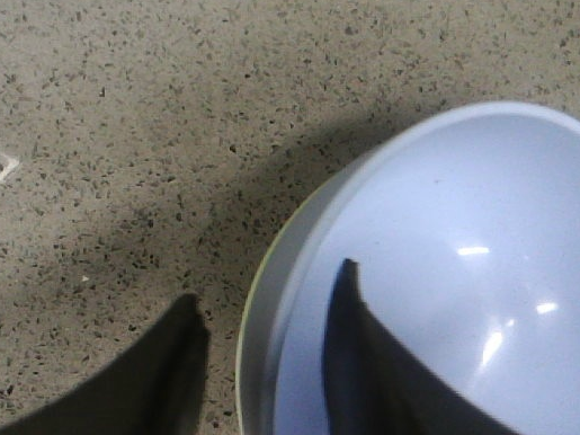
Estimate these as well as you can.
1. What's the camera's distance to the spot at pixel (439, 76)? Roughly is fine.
22 cm.
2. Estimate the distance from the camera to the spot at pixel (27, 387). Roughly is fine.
19 cm.
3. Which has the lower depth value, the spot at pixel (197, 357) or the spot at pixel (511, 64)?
The spot at pixel (197, 357).
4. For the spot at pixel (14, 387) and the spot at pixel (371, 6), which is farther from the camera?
The spot at pixel (371, 6).
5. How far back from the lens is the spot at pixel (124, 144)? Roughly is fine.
21 cm.
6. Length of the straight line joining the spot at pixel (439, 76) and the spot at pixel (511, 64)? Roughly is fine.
3 cm.
